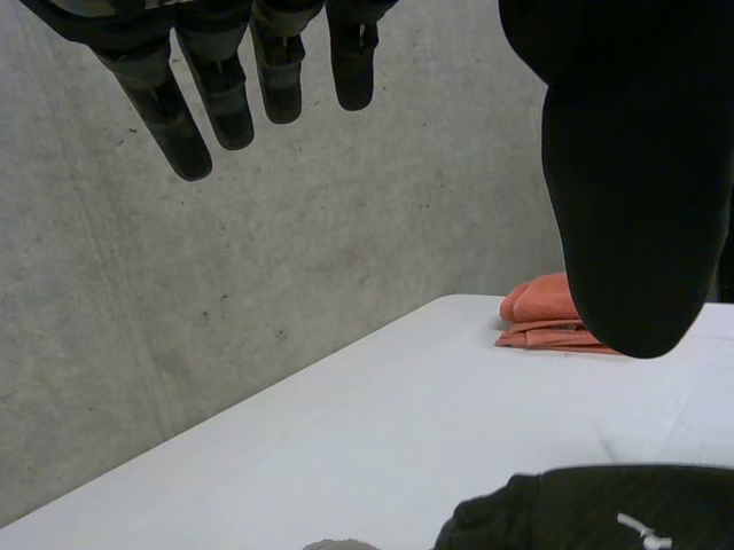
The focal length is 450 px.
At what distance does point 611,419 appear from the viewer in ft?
1.495

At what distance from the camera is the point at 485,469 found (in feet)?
1.399

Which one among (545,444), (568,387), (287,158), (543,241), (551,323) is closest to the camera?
(545,444)

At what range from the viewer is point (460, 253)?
108.9cm

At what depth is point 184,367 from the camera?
0.653 metres

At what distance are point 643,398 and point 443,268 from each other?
60.0 centimetres

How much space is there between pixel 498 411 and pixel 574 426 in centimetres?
8.4

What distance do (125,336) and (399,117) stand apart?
66.4 cm

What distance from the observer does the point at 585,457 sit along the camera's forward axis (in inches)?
16.19

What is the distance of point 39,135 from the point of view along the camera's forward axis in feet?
1.748

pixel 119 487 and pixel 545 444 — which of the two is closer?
pixel 545 444

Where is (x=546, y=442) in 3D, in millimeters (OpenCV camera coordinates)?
(177, 163, 444)

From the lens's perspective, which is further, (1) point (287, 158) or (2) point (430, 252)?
(2) point (430, 252)

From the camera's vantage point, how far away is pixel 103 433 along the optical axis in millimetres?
584

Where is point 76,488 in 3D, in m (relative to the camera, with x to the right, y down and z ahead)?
(-0.368, 0.265, 0.563)

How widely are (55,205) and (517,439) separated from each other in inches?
23.56

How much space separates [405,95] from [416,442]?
28.81 inches

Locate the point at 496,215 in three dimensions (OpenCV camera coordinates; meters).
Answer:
(0.338, -0.166, 1.189)

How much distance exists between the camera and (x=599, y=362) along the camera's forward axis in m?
0.573

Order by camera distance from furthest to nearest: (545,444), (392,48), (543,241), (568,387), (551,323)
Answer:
(543,241)
(392,48)
(551,323)
(568,387)
(545,444)

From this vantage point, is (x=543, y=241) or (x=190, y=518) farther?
(x=543, y=241)

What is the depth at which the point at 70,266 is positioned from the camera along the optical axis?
1.826ft

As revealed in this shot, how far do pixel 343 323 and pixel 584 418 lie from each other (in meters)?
0.475
